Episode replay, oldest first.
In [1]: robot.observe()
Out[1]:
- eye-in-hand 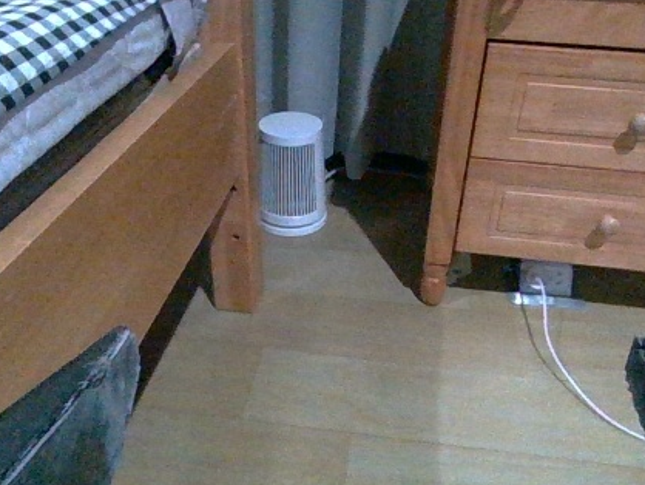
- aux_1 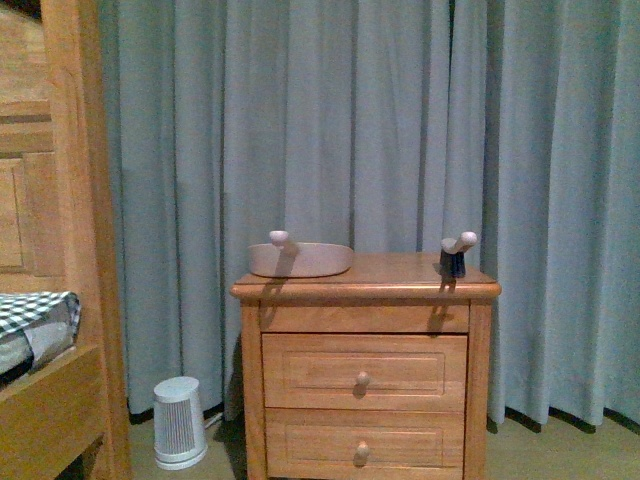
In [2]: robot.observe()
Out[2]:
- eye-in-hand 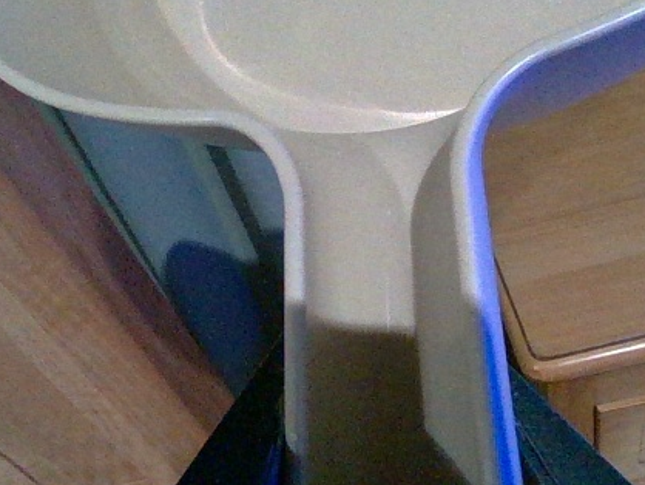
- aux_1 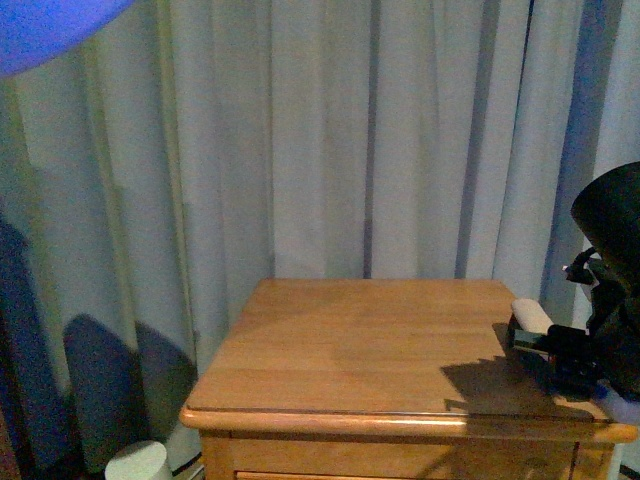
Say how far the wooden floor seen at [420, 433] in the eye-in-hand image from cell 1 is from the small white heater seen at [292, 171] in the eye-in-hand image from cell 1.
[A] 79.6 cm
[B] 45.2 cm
[B] 45.2 cm
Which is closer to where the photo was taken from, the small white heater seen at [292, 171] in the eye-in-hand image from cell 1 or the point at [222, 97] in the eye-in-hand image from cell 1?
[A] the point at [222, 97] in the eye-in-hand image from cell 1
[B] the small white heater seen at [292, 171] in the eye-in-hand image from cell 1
[A] the point at [222, 97] in the eye-in-hand image from cell 1
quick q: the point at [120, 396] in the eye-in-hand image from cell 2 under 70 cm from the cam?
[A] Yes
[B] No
[A] Yes
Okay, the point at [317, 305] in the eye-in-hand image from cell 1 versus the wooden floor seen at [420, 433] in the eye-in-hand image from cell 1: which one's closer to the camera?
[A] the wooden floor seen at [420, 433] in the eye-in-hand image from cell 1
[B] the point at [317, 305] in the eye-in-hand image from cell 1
[A] the wooden floor seen at [420, 433] in the eye-in-hand image from cell 1
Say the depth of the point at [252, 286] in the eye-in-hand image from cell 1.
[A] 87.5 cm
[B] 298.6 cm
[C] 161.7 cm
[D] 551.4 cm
[A] 87.5 cm
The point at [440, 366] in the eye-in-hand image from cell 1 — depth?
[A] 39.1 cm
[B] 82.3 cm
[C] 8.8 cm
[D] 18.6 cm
[B] 82.3 cm
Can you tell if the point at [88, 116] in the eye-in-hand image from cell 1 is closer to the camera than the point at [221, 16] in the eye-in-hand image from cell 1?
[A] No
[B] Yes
[B] Yes
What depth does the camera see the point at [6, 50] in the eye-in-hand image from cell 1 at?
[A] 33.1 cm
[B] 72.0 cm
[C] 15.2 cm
[A] 33.1 cm
